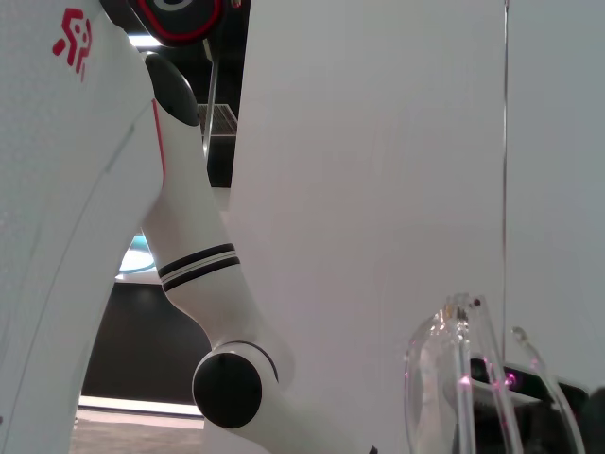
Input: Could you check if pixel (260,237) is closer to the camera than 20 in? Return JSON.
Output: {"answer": false}
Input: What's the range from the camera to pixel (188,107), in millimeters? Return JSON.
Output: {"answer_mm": 486}
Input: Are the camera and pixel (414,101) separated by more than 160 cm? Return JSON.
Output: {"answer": false}
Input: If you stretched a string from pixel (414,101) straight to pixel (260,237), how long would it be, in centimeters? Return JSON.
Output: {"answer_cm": 30.6}
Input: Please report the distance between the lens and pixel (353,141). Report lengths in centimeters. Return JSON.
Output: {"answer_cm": 85.6}
